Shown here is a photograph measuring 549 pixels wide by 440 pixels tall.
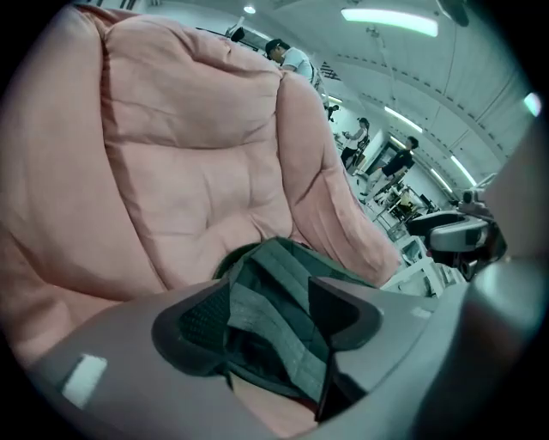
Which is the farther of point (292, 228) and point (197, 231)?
point (292, 228)

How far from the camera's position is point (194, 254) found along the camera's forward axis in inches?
7.37

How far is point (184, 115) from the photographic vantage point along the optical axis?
0.13 meters

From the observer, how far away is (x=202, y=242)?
0.691ft

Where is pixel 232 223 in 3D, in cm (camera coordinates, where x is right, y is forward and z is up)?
(-8.6, 27.7, -1.6)

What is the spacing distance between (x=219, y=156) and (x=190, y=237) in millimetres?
155

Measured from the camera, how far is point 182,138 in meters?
0.15

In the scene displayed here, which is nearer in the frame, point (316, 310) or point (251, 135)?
point (316, 310)

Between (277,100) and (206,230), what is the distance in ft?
1.20

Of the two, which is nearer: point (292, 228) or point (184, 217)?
point (184, 217)

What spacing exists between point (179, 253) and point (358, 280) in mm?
416

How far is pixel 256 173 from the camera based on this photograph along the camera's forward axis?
285mm

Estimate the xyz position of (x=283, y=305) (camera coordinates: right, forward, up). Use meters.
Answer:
(0.024, 0.222, -0.173)

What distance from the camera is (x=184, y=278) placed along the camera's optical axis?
16.4 centimetres

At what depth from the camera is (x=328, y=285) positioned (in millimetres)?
67

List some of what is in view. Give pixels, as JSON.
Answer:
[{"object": "grey strap", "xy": [275, 336]}]

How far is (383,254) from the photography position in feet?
0.97

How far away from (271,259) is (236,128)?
0.876 ft
